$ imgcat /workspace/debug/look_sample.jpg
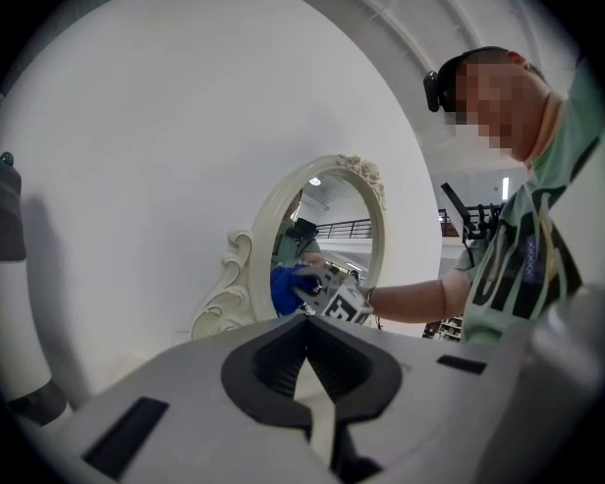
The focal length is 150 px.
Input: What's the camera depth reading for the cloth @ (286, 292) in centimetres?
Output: 37.1
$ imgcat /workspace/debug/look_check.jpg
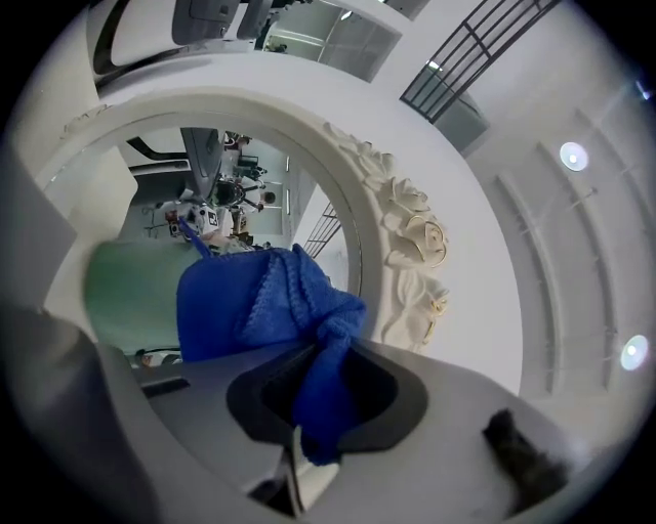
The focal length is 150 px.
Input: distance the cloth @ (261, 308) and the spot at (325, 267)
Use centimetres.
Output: 494.4
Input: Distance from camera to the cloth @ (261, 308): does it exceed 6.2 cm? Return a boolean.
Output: True
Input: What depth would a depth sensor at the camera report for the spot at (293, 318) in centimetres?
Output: 10.3
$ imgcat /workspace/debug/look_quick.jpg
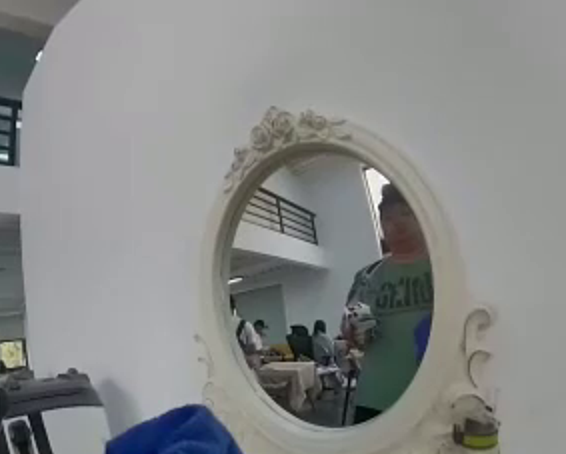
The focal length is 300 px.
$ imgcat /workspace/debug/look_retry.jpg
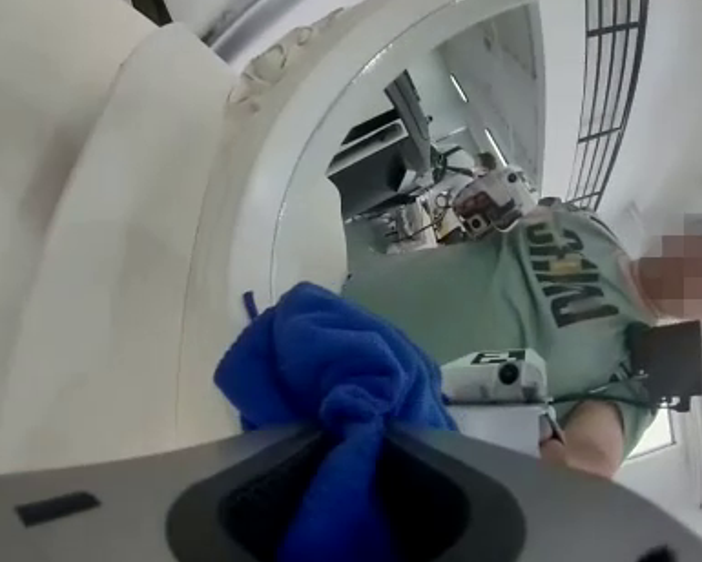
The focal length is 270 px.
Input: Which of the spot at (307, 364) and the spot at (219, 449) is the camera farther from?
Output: spot at (307, 364)
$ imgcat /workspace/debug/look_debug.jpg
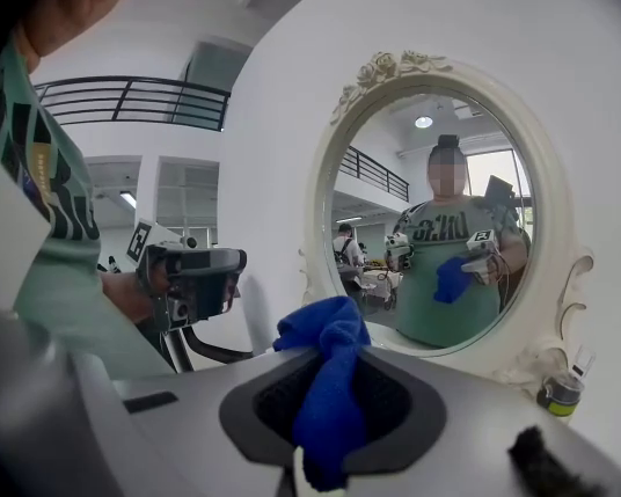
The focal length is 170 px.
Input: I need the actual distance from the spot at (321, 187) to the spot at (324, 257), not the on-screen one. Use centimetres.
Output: 19.2
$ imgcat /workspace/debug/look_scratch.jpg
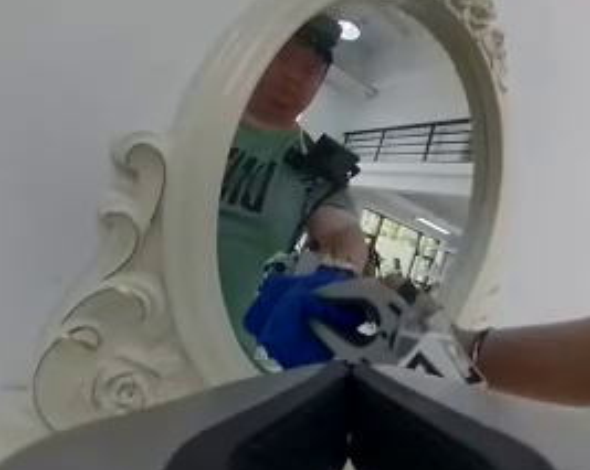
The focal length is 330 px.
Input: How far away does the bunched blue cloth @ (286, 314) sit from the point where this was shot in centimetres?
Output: 36.8
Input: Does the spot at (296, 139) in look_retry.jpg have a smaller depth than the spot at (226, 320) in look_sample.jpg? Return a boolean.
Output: True
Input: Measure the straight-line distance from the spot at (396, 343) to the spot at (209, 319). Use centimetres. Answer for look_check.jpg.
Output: 14.0
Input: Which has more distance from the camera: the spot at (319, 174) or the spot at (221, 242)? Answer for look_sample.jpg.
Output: spot at (319, 174)
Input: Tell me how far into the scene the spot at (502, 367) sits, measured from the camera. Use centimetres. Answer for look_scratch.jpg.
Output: 32.7
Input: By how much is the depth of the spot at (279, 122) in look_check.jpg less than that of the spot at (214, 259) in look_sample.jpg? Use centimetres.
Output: 13.0
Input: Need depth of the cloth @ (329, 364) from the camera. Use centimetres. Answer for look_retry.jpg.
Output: 10.1
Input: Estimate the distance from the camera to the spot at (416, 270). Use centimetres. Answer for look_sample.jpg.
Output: 84.3
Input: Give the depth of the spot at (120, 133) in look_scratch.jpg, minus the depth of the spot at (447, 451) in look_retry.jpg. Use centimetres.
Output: 20.4
